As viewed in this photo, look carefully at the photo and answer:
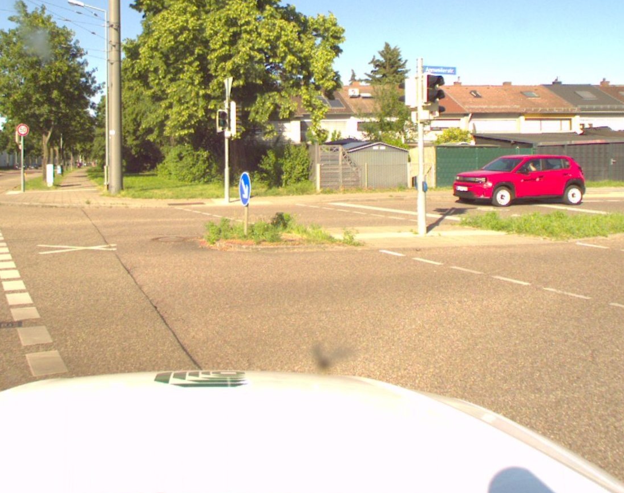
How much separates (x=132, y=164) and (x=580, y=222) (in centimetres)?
5152

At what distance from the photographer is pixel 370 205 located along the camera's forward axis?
17.7 metres

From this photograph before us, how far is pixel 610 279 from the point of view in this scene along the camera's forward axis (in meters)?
8.11

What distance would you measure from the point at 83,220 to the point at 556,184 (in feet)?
47.1

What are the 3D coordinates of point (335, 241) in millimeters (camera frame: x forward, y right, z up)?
(9895, 307, 104)

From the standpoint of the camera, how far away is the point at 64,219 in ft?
43.1

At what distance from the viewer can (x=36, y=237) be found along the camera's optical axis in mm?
10071

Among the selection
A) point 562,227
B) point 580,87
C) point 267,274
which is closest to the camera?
point 267,274

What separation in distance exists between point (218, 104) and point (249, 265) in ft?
44.3

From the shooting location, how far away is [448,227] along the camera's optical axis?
12.9 m

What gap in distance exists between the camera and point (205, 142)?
29884 mm

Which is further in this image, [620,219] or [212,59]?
[212,59]

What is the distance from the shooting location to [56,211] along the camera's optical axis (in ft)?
50.7

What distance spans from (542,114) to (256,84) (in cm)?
3820

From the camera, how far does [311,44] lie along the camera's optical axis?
2261 cm

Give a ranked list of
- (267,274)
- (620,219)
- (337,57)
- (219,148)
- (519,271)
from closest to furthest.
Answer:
(267,274) < (519,271) < (620,219) < (337,57) < (219,148)

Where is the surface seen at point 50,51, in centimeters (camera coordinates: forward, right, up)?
(3154, -1663, 1211)

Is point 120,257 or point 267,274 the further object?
point 120,257

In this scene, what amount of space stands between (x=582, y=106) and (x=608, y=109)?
93.9 inches

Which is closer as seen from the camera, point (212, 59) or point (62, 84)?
point (212, 59)

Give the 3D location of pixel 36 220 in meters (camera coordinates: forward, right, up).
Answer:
(12.78, -6.86, 0.54)

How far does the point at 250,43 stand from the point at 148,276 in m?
14.4

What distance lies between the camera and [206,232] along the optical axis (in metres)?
10.6
